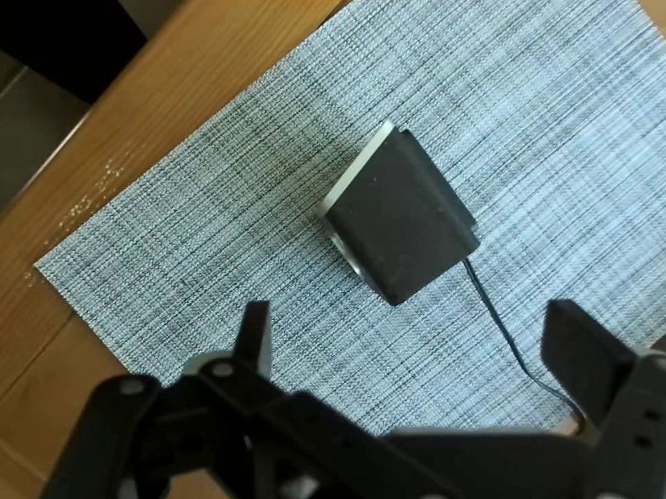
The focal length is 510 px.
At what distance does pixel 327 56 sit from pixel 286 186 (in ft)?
0.307

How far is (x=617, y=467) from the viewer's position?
7.7 centimetres

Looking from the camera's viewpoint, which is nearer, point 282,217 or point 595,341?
point 595,341

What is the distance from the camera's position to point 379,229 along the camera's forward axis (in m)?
0.268

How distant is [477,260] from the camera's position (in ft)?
1.222

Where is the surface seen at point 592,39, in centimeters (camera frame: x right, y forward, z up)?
(18.3, 36.7, 14.8)

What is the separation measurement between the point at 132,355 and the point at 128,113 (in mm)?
171

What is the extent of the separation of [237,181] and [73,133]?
0.119 meters

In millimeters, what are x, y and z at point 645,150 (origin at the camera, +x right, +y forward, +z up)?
(225, 376, 72)

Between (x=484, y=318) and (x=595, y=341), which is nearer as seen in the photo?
(x=595, y=341)

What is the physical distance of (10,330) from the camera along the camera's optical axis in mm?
354

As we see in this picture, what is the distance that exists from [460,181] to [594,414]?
0.252 meters

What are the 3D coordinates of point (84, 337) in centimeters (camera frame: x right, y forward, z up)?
(-17.7, 35.7, -6.3)

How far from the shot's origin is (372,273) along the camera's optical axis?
0.272 m

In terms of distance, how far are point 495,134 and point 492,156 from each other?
16 millimetres

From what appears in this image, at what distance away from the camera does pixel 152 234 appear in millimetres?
354

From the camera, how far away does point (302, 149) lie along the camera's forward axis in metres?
0.358

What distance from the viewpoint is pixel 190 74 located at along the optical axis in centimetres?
35.1

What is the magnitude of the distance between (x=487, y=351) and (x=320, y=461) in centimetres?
32.0

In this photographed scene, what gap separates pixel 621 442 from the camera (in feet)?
0.279
